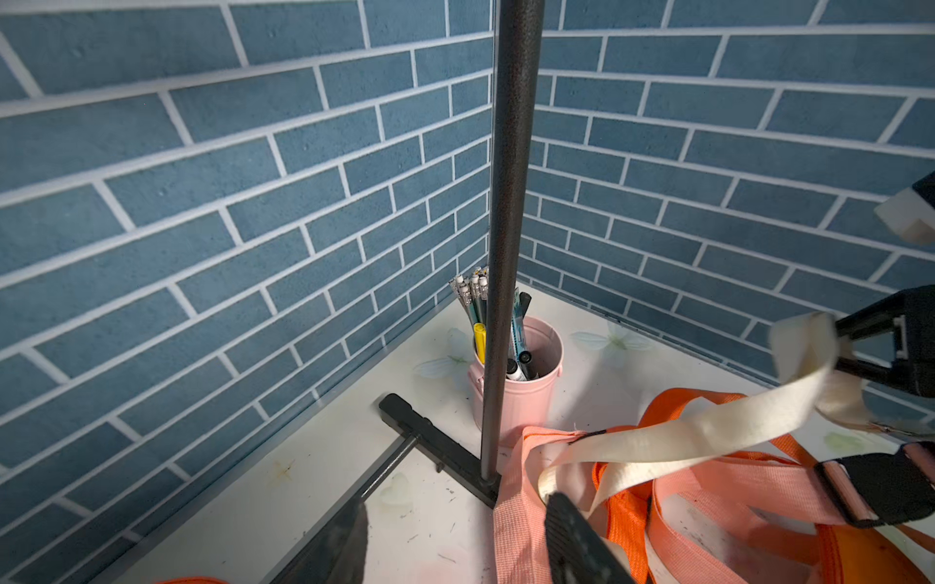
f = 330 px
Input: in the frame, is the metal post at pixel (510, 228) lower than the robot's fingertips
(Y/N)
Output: N.
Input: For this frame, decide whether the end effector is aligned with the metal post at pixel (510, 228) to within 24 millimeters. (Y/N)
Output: N.
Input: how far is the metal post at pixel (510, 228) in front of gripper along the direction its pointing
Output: The metal post at pixel (510, 228) is 10.0 centimeters ahead.
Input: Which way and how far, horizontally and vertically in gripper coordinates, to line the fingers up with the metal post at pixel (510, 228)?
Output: In the tool frame, pointing the fingers straight at the metal post at pixel (510, 228) calls for a shift of 2.6 centimeters to the right and 5.0 centimeters up.
